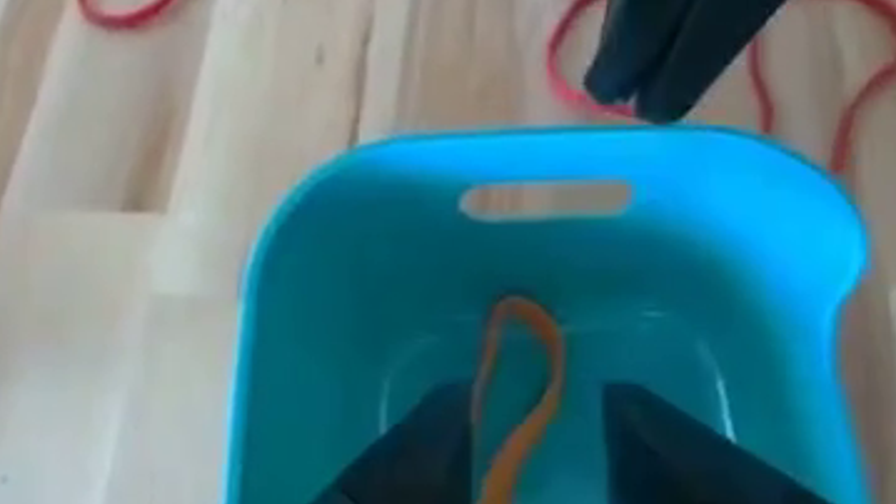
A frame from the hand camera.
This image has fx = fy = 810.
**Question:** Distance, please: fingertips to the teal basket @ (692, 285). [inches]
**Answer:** roughly 3.1 in

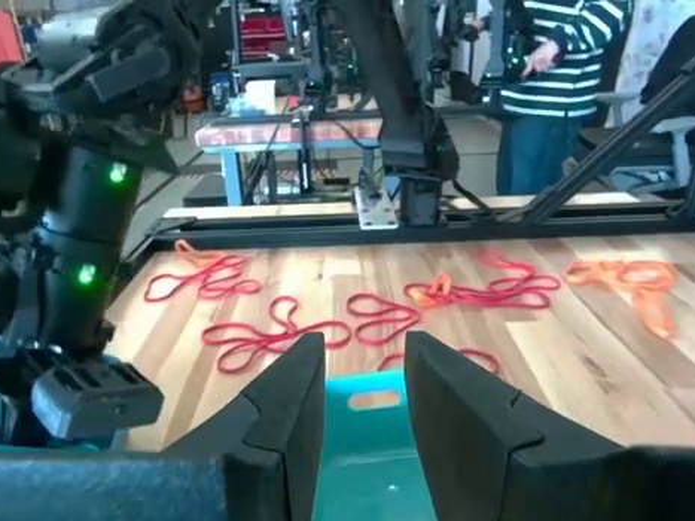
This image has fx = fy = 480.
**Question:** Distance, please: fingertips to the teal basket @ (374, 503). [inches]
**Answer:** roughly 8.2 in

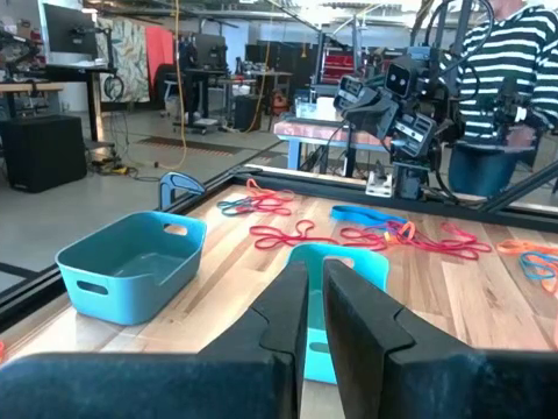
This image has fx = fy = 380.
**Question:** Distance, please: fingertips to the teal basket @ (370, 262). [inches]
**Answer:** roughly 12.0 in

